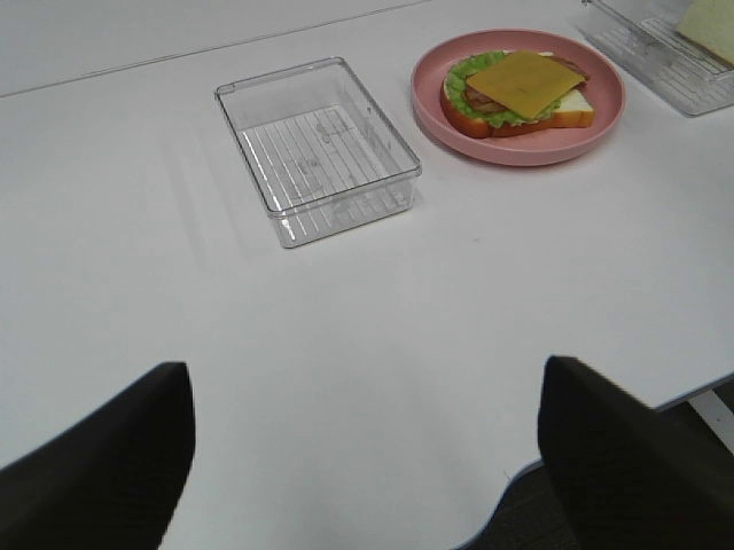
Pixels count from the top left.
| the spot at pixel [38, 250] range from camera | 47.9 centimetres |
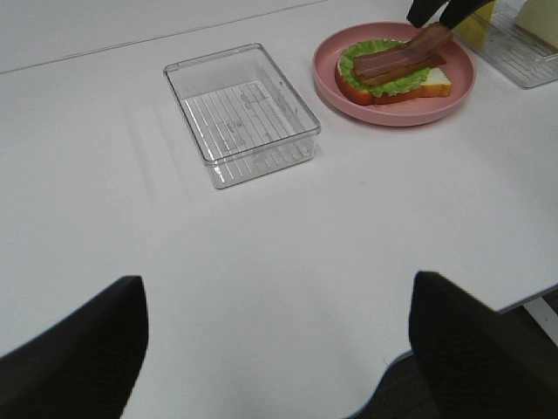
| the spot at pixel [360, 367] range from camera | 34.6 centimetres |
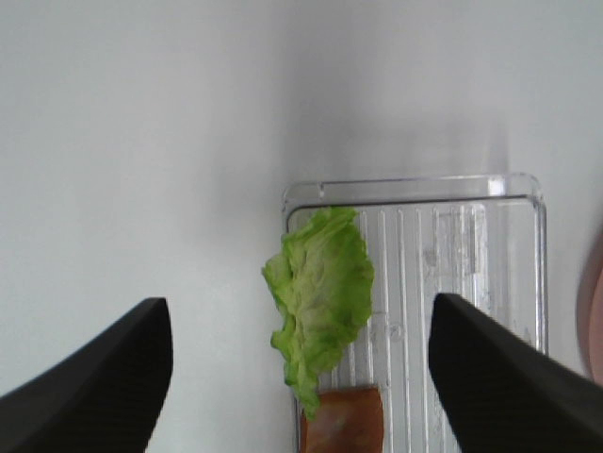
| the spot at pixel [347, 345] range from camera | 28.7 centimetres |
